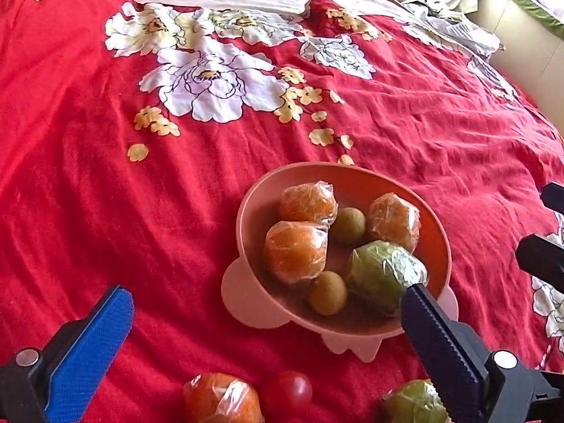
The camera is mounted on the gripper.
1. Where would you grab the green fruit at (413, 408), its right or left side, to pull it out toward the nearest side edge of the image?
right
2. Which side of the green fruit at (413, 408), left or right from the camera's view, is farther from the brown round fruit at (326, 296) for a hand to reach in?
right
